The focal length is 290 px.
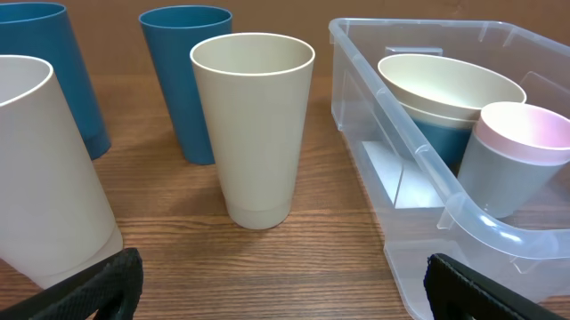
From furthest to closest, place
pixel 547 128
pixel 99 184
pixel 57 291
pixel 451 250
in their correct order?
pixel 547 128
pixel 99 184
pixel 451 250
pixel 57 291

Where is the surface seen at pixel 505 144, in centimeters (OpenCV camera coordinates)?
(18.3, -1.4, 24.0)

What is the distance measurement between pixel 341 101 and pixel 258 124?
0.738 ft

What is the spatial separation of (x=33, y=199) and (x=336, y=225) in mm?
241

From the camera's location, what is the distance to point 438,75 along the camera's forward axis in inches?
16.38

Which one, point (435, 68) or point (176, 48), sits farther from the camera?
point (435, 68)

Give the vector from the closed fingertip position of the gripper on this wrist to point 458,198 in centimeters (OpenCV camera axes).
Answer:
(9.0, -1.4, 5.4)

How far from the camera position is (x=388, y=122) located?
9.15 inches

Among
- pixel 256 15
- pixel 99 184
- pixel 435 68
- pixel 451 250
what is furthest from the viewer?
pixel 256 15

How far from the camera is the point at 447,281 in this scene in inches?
3.26

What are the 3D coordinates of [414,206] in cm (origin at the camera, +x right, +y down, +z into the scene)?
(9.3, 3.3, 20.9)

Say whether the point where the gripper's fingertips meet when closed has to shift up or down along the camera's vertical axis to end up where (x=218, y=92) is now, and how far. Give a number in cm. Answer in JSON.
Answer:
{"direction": "up", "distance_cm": 7.9}

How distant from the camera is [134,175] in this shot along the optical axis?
1.134ft

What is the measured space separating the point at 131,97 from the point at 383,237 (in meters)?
0.464

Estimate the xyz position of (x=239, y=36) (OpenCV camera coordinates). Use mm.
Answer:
(-39, -102, 236)

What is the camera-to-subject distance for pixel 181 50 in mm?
265

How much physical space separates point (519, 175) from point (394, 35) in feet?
0.881

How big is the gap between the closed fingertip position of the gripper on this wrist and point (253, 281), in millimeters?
169

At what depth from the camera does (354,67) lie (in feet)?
0.936

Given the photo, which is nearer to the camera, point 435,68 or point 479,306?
point 479,306

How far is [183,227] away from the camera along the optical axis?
0.289 m

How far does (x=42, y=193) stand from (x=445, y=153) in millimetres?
368

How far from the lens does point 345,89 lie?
14.73 inches

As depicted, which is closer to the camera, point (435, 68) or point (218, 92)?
point (218, 92)

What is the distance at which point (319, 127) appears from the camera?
0.440m

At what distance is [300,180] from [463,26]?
34.0 cm

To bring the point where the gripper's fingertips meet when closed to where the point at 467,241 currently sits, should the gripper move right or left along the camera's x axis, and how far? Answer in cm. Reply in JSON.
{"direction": "right", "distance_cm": 9.9}
